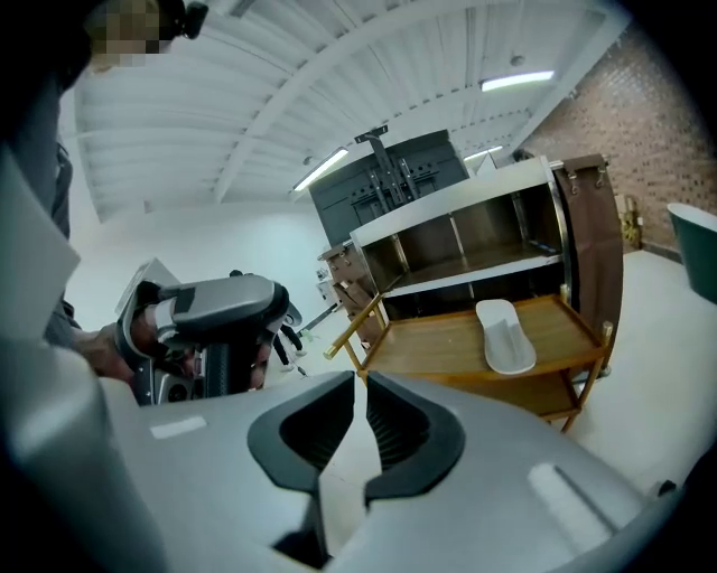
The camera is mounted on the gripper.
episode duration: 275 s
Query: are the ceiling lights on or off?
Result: The ceiling lights are on.
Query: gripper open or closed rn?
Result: nearly closed, tips almost touching
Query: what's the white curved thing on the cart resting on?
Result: a brown wooden shelf
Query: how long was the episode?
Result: 275 s
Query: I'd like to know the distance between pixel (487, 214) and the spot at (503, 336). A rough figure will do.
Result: 728 mm
